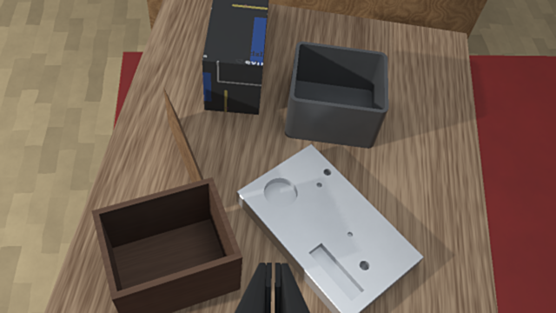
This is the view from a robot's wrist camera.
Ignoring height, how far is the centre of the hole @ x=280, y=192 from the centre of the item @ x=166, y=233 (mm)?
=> 115 millimetres
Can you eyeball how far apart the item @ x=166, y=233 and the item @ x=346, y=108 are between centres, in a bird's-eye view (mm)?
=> 234 millimetres
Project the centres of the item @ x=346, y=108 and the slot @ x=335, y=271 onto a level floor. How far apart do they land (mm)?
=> 186 millimetres
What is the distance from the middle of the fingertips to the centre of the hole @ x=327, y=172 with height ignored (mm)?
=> 230 millimetres
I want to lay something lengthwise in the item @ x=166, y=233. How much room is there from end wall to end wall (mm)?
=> 87 millimetres
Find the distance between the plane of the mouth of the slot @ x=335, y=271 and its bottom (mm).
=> 8 millimetres
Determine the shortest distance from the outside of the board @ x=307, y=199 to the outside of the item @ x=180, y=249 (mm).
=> 26 millimetres
